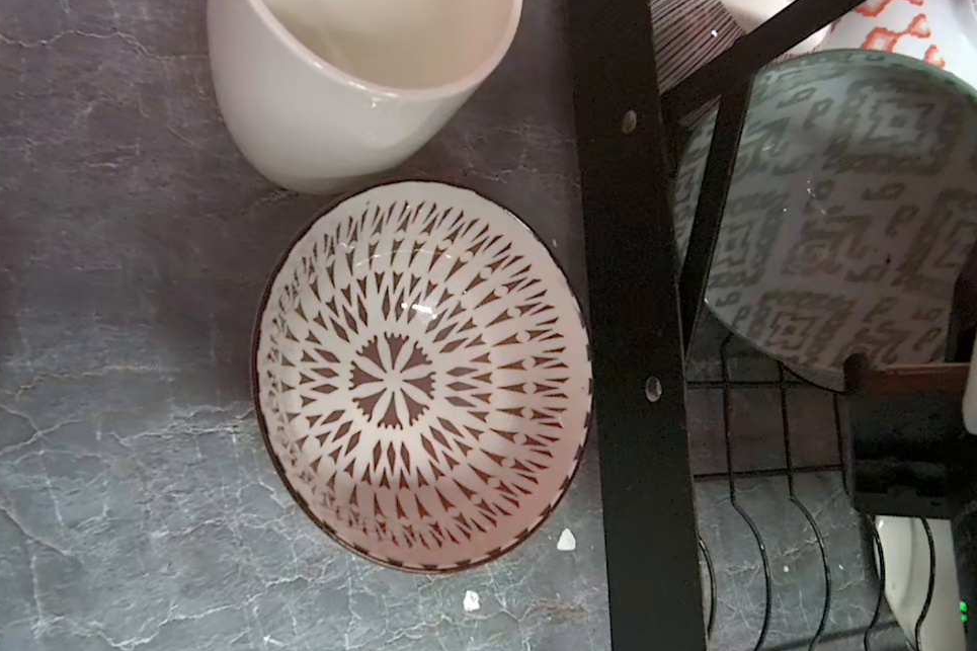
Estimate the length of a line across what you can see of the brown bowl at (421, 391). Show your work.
Physical span ≈ 11.4 cm
Edge pixels: (422, 181), (422, 571)
Span in the image = 571 − 181 = 390 px
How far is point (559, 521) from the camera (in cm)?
28.7
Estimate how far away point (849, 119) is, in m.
0.265
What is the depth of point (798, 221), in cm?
29.6
